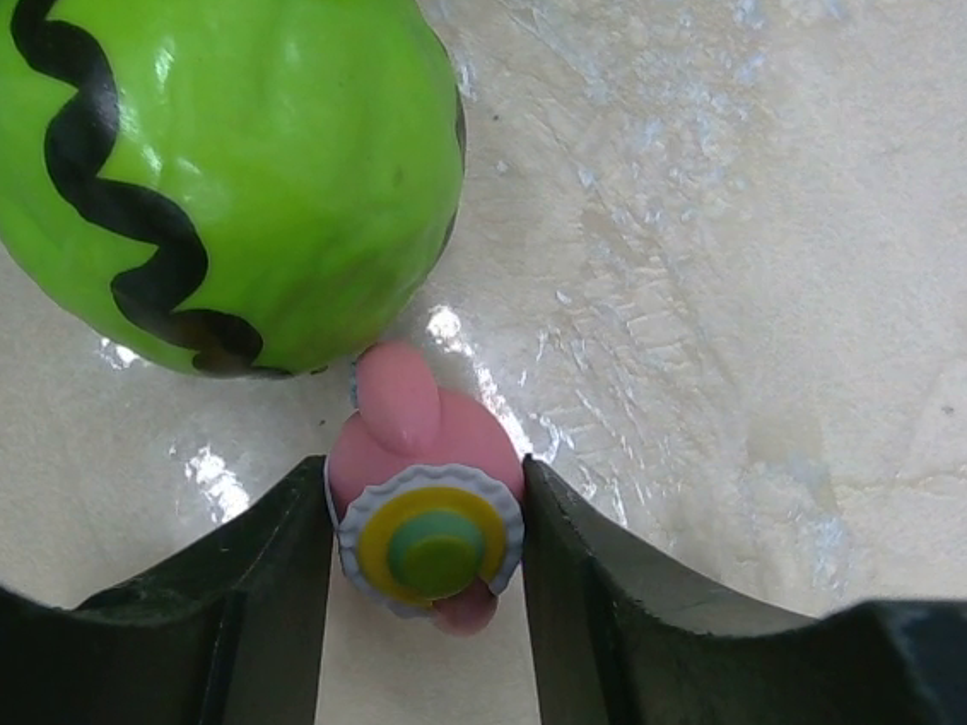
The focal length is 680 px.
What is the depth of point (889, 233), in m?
0.177
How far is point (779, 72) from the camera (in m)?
0.170
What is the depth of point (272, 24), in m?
0.085
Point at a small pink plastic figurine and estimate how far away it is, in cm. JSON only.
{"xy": [422, 467], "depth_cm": 11.6}
